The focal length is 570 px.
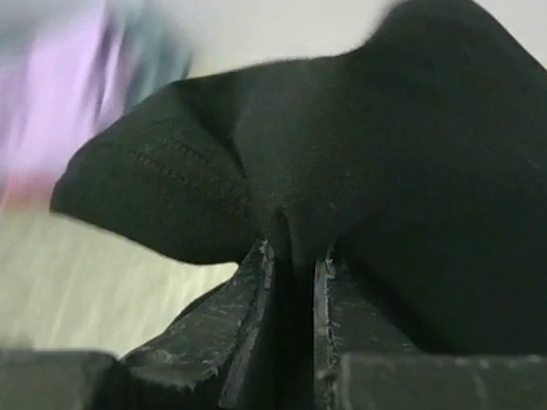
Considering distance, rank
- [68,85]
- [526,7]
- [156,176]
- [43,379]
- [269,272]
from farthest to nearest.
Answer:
[68,85] > [526,7] > [156,176] > [269,272] > [43,379]

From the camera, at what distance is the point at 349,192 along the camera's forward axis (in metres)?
0.129

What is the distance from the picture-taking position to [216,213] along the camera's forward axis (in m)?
0.143

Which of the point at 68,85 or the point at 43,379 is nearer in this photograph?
the point at 43,379

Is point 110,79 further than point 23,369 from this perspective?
Yes

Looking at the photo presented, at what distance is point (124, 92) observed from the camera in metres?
0.711

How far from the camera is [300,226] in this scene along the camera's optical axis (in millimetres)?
123

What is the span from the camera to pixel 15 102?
0.734m

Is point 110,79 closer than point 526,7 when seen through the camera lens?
No

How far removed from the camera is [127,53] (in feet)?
2.377

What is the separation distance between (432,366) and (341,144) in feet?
0.335

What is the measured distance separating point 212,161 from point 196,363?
0.075m

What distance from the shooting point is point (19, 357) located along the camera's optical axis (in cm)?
3.5

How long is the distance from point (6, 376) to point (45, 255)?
0.779 meters

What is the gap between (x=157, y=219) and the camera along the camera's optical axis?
14.7 centimetres

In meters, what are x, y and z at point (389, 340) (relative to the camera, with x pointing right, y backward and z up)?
(0.017, -0.082, -0.020)

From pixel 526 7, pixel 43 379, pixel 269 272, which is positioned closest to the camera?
pixel 43 379

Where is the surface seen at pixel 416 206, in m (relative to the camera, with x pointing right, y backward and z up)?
(0.035, -0.136, 0.000)

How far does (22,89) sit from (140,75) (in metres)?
0.150

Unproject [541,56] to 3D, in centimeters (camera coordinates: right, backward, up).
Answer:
(27.2, -54.7, 15.0)

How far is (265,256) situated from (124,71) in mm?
641

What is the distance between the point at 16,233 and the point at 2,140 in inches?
5.46

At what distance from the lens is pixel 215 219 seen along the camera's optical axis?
5.65 inches
